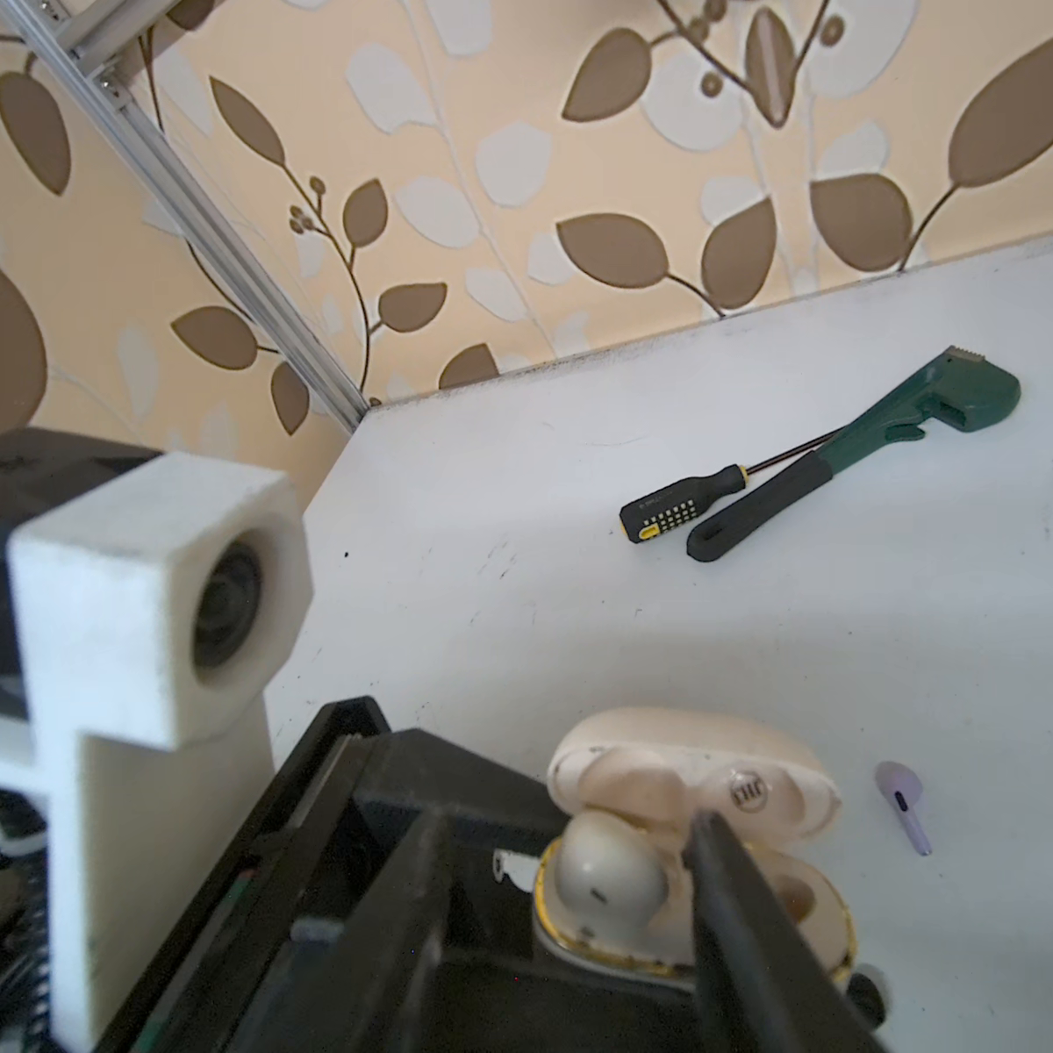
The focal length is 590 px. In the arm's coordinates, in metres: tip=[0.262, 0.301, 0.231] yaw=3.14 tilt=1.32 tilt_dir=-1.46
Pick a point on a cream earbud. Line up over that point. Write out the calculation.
Cream earbud: at (607, 871)
Spot straight below the gripper: (581, 864)
Offset right in the image ≈ 0.005 m
Offset up in the image ≈ -0.002 m
Image right, in the arm's axes = (cos(yaw), sin(yaw)) = (cos(3.14), sin(3.14)) = (-1.000, 0.002)
Image up, in the arm's axes = (-sin(yaw), cos(yaw)) = (-0.002, -1.000)
Move = offset right × image right + offset up × image up = 0.005 × (-1.000, 0.002) + (-0.002) × (-0.002, -1.000) = (-0.005, 0.002) m
Target = tip + move = (0.262, 0.301) + (-0.005, 0.002) = (0.257, 0.303) m
Length of the move = √((-0.005)² + 0.002²) = 0.005 m
Lined up to begin with (within 0.02 m)? 0.005 < 0.02, so yes
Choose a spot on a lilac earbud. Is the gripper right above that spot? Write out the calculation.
Lilac earbud: at (906, 801)
Spot straight below the gripper: (581, 864)
Offset right in the image ≈ 0.070 m
Offset up in the image ≈ 0.073 m
Image right, in the arm's axes = (cos(yaw), sin(yaw)) = (cos(3.14), sin(3.14)) = (-1.000, 0.002)
Image up, in the arm's axes = (-sin(yaw), cos(yaw)) = (-0.002, -1.000)
Move = offset right × image right + offset up × image up = 0.070 × (-1.000, 0.002) + 0.073 × (-0.002, -1.000) = (-0.070, -0.073) m
Target = tip + move = (0.262, 0.301) + (-0.070, -0.073) = (0.192, 0.228) m
Length of the move = √((-0.070)² + (-0.073)²) = 0.101 m
Lined up (within 0.02 m)? 0.101 ≥ 0.02, so no
